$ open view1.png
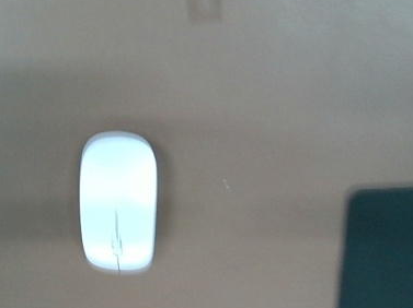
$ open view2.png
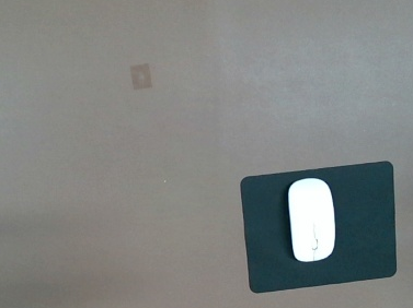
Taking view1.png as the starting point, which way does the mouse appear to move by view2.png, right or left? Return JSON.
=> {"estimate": "right"}
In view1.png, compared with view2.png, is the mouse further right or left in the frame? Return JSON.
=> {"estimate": "left"}
